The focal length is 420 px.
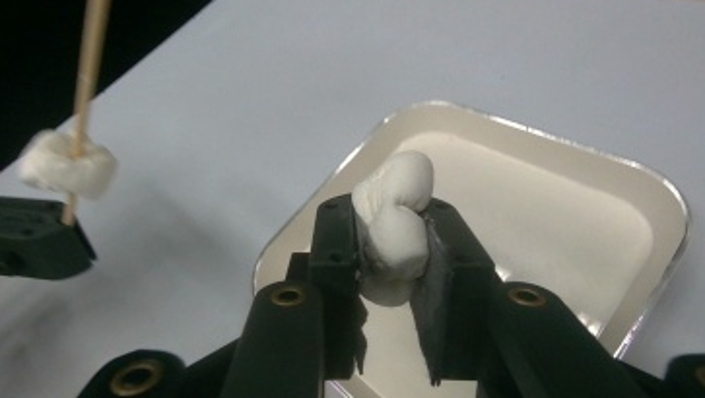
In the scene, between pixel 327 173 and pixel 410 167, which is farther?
pixel 327 173

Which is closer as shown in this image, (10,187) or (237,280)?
(237,280)

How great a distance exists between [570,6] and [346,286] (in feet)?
0.94

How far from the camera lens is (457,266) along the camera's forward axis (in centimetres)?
7.4

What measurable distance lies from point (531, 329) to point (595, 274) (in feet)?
0.45

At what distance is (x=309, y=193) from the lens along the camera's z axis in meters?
0.26

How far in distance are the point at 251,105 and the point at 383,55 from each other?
0.353 ft

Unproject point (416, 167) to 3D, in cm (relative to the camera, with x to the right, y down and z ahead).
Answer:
(1.5, -0.7, 9.8)

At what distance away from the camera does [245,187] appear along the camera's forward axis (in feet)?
0.91

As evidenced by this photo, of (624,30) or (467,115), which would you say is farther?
(624,30)

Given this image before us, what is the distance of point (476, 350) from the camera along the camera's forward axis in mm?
77

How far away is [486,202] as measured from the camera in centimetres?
21.3

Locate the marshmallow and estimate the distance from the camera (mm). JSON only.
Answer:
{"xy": [395, 232], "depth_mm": 89}

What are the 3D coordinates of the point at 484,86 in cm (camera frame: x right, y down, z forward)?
(8.1, -6.9, 26.3)

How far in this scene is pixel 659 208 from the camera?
0.575 feet

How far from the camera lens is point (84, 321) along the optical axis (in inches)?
9.91

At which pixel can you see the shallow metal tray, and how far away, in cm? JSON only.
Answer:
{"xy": [655, 204], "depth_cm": 17.7}

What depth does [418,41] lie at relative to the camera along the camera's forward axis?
1.014 feet

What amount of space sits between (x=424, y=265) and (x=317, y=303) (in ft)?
0.10
